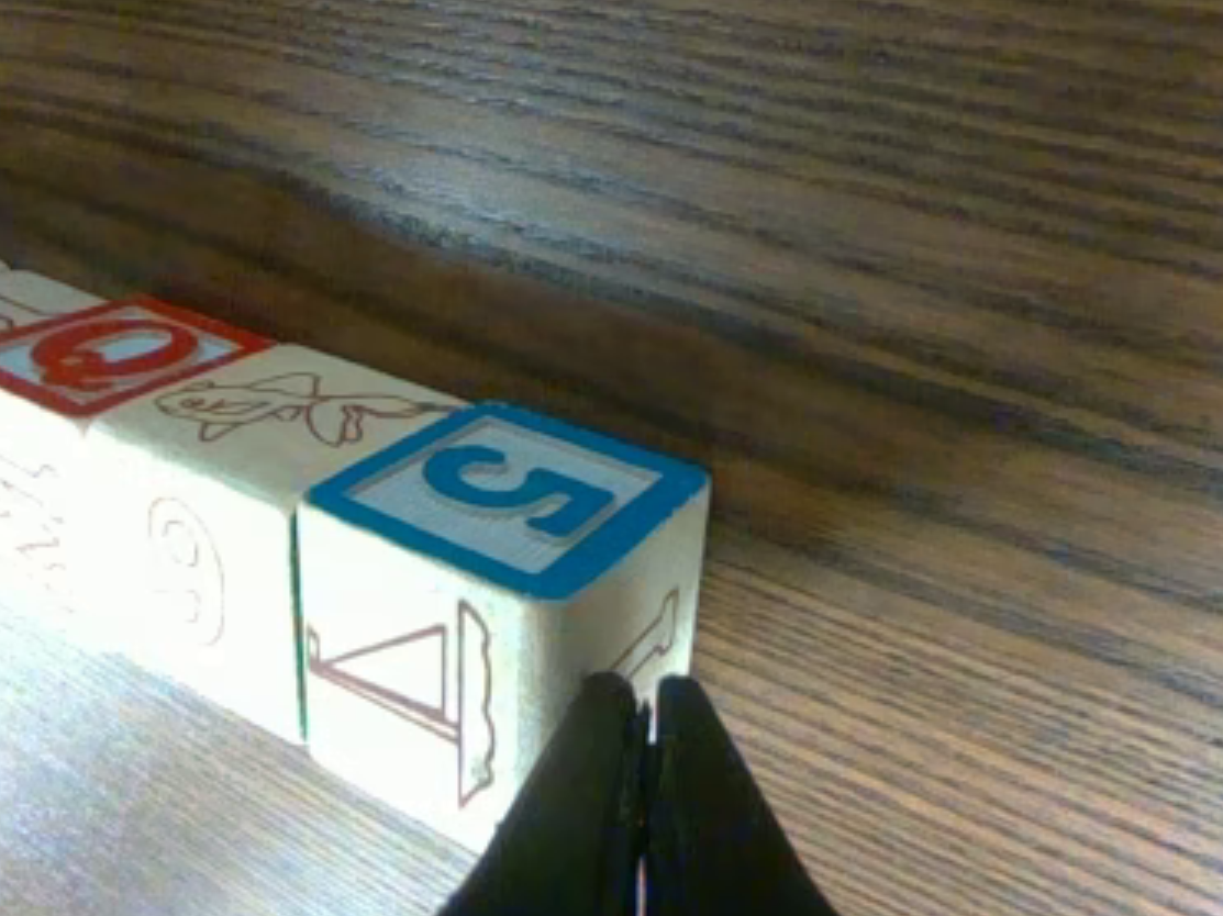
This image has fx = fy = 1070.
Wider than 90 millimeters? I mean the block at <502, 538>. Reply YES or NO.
NO
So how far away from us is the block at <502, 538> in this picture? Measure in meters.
It's roughly 0.096 meters from the lens.
